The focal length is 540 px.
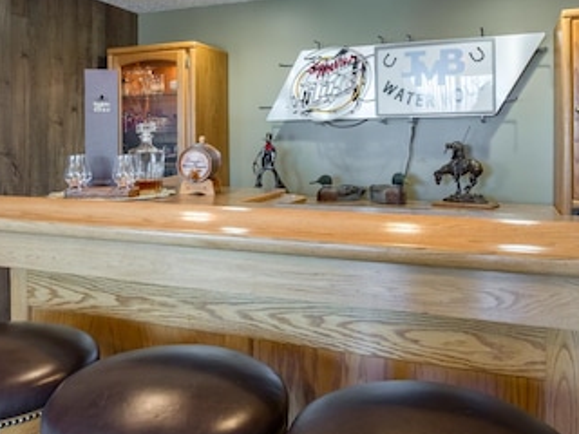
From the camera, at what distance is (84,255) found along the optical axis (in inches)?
64.7

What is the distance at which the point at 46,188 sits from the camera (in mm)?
3320

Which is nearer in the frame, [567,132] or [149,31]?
[567,132]

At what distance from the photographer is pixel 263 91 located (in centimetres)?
373

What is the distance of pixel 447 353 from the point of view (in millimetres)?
1353

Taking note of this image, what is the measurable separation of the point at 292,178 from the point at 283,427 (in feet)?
8.70

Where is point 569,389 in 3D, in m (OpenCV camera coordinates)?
(0.61, 0.37, 1.28)

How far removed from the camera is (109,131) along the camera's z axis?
2.04 metres

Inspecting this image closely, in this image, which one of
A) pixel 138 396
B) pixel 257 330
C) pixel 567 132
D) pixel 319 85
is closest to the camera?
pixel 138 396

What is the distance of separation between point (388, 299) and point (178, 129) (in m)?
2.56

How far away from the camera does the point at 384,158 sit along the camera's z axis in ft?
11.4

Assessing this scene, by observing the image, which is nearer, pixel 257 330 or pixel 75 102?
pixel 257 330

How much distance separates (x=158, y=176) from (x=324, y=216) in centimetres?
110

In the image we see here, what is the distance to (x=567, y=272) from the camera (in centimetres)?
105

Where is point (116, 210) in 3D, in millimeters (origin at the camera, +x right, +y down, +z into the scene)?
(-496, -23, 1529)

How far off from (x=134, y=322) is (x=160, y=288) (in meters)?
0.15

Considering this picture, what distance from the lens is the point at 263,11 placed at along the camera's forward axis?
12.0 feet

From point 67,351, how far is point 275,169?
2488 mm

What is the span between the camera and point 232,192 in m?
2.78

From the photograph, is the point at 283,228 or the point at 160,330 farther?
the point at 160,330

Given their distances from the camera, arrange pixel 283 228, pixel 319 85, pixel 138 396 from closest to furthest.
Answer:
pixel 138 396, pixel 283 228, pixel 319 85

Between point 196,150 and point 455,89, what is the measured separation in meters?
1.68

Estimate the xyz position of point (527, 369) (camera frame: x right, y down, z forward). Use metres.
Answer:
(0.54, 0.34, 1.31)
